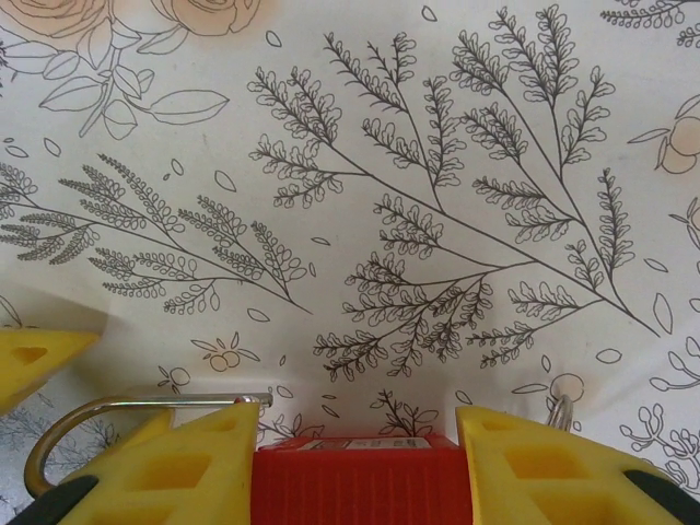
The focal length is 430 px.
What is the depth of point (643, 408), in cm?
11.5
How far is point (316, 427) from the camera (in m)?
0.123
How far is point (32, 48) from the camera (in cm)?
10.8
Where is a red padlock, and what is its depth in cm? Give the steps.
Location: (361, 486)
Opposite edges: (253, 480), (468, 480)
Span in pixels = 468 - 253 = 215 px
Physical span: about 4.2 cm
Distance = focal length * physical span / span in pixels = 430 * 4.2 / 215 = 8.4 cm
